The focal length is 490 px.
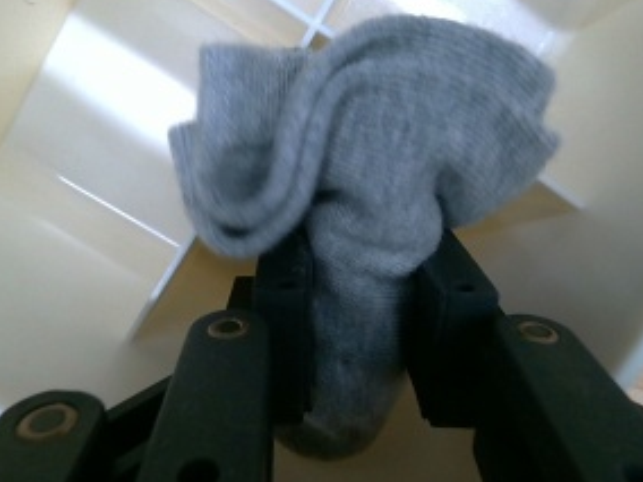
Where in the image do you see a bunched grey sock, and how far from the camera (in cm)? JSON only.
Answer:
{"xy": [372, 170], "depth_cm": 8.0}

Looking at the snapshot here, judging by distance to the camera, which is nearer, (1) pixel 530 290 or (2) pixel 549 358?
(2) pixel 549 358

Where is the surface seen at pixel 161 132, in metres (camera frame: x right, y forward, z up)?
(-0.041, 0.126, 0.028)

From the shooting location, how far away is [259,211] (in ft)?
0.27

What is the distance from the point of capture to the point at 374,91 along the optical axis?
0.256ft

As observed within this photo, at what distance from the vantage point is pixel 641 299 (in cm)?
6.7

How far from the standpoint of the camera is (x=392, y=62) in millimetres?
77

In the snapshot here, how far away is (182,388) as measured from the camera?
0.192 ft

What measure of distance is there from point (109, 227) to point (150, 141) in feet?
0.08

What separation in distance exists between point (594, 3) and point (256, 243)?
0.11m

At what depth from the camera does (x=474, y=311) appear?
0.07 metres

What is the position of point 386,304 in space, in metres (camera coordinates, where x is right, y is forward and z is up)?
(0.011, 0.085, -0.011)

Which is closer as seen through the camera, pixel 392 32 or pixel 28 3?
pixel 392 32

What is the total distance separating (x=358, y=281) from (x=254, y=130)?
1.24 inches

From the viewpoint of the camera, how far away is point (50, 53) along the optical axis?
12.0cm

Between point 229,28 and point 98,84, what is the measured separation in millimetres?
36

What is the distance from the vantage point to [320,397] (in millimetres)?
89

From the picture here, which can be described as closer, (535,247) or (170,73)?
(535,247)
